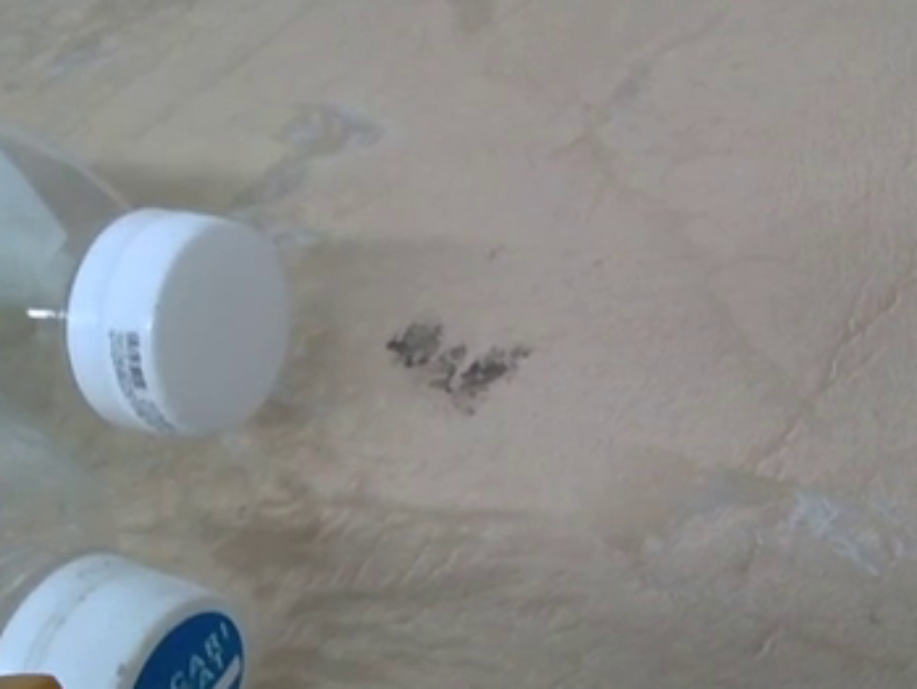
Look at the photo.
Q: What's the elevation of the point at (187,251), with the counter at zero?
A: around 5.0 cm
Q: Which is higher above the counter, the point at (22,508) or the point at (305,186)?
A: the point at (22,508)
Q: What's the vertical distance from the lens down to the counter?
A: around 15.9 cm
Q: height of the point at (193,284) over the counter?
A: around 4.6 cm
